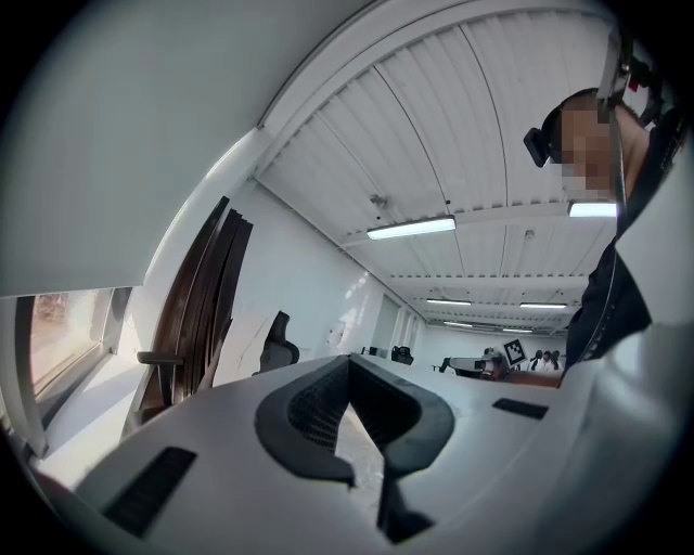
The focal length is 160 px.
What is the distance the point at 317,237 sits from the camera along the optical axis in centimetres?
306.4

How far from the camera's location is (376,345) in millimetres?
4709

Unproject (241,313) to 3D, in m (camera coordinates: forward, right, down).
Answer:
(0.830, -0.610, 0.219)

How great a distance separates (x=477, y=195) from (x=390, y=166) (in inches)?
42.52

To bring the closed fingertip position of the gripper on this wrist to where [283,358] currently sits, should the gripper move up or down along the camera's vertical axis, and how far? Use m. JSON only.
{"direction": "down", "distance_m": 0.392}

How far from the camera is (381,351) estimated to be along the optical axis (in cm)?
487.5

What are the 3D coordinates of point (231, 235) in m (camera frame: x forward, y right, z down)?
(1.257, -1.033, -0.355)

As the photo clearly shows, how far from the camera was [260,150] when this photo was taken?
1.232m

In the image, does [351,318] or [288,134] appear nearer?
[288,134]

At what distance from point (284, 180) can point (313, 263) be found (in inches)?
59.82

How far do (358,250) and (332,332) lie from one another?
1836 mm

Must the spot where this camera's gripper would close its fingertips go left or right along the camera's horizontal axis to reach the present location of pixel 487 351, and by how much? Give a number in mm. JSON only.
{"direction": "right", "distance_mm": 355}

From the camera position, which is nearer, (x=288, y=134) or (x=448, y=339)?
(x=288, y=134)

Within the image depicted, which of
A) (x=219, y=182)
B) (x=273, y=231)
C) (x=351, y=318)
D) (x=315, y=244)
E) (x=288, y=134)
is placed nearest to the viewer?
(x=219, y=182)

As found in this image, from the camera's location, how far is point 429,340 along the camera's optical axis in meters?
5.202

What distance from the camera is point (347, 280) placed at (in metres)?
3.662

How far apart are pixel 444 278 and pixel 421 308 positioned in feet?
6.235

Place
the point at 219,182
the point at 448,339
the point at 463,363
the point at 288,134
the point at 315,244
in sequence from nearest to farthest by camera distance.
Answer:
1. the point at 463,363
2. the point at 219,182
3. the point at 288,134
4. the point at 315,244
5. the point at 448,339

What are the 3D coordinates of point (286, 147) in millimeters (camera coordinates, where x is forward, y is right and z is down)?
(1710, -779, -1635)

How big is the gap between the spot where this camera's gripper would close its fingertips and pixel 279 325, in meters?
0.848

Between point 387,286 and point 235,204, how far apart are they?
4277mm

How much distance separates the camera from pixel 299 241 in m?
2.790

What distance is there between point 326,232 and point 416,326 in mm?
4363

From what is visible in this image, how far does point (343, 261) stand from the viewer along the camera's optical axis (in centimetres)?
357.6

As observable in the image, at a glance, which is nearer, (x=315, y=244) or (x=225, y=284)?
(x=225, y=284)

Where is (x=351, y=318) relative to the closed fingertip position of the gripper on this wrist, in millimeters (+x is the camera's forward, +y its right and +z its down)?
(3629, 86, 940)

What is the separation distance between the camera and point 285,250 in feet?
8.533
